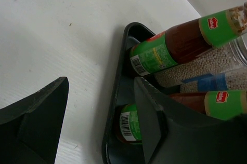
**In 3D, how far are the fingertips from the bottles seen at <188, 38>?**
146 mm

